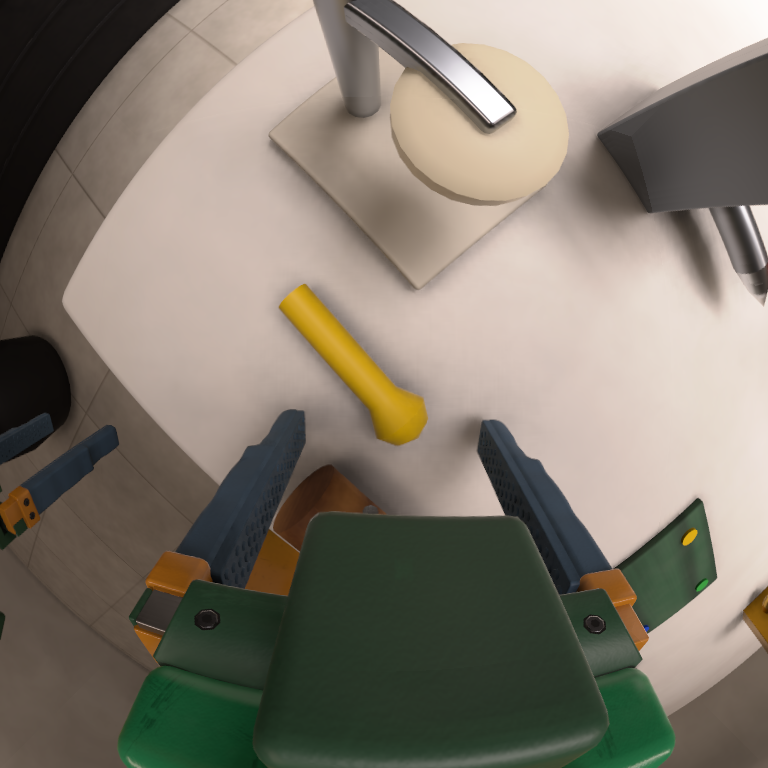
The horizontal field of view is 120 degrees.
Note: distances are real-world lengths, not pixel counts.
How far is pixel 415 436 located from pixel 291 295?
0.08 m

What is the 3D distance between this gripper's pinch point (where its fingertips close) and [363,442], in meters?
0.02

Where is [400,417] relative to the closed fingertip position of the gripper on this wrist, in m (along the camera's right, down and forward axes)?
(0.003, -0.008, -0.016)

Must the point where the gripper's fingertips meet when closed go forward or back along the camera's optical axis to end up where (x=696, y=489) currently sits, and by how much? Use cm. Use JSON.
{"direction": "forward", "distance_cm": 2.9}

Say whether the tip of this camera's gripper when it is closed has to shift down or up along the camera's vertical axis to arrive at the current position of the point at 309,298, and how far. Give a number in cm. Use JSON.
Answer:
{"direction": "up", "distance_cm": 5.8}

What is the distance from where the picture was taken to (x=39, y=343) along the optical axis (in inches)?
34.71

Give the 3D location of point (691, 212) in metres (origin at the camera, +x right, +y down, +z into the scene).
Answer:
(0.174, -0.097, 0.139)

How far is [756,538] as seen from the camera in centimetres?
22.4

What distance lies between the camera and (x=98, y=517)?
1.18 m

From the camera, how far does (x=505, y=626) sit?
30 mm

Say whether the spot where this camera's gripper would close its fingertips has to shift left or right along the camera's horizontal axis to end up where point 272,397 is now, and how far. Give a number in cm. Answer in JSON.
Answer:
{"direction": "left", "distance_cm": 6.0}

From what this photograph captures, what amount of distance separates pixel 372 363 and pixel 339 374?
0.049 ft

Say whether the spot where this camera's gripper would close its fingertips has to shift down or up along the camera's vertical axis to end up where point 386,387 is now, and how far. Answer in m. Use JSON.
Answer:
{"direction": "up", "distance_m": 0.021}

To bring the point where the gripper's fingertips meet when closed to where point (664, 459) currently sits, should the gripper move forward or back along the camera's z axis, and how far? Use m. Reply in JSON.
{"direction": "forward", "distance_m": 0.020}

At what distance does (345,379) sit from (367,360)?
0.01 meters

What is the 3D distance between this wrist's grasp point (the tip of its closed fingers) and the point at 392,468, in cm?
3.0

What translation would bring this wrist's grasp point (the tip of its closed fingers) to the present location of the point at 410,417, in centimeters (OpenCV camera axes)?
(0.7, -0.8, -1.6)

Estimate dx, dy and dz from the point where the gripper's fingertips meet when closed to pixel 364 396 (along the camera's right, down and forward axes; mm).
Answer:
(-12, -17, -12)

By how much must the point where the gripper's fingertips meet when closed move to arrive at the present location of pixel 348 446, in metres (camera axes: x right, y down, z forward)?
(-0.022, 0.010, 0.017)

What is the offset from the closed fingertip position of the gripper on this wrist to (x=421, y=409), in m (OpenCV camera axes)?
(0.012, -0.011, -0.013)
